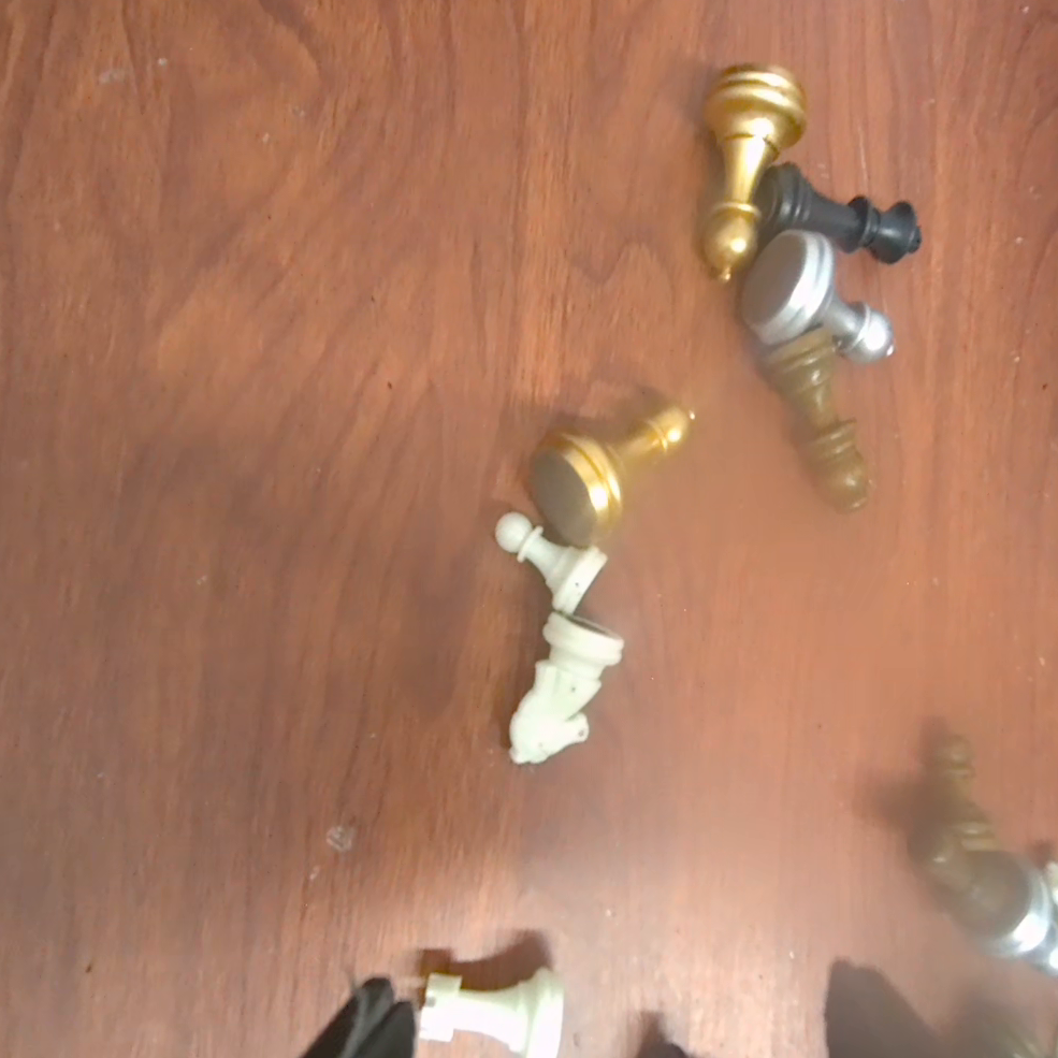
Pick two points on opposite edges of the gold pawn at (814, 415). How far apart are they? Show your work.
Actual size: about 4.2 cm
Edges: (794, 338), (839, 510)
Apparent size = sqrt((839 - 794)^2 + (510 - 338)^2) = 178 px
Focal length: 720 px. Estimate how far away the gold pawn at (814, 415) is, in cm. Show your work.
Distance from the camera = focal length * actual size / apparent size = 720 * 4.2 / 178 = 17.0 cm
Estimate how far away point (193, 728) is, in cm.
14.3
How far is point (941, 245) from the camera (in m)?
0.209
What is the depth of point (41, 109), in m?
0.141
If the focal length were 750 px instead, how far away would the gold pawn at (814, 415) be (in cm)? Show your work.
Distance from the camera = focal length * actual size / apparent size = 750 * 4.2 / 178 = 17.7 cm
